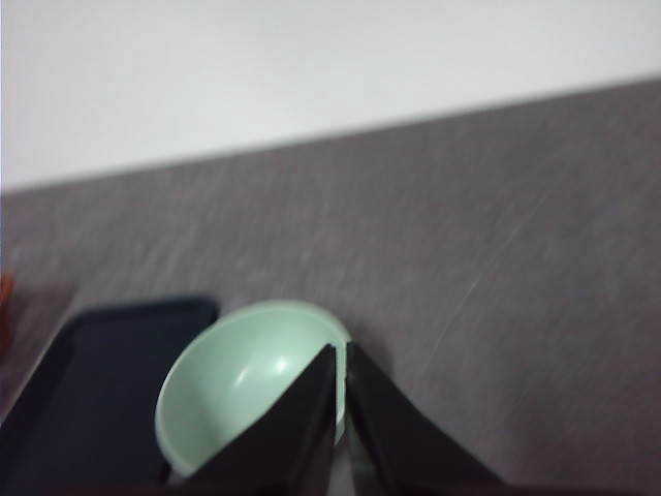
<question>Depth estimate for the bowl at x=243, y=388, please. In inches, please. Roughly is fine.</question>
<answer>15 in.</answer>
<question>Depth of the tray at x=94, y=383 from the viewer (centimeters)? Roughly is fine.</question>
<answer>41 cm.</answer>
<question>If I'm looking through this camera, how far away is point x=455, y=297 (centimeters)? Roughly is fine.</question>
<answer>41 cm.</answer>
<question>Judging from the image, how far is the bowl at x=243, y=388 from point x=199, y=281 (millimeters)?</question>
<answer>158 mm.</answer>
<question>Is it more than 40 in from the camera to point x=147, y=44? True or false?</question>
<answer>False.</answer>
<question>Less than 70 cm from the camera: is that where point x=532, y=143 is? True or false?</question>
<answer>True.</answer>
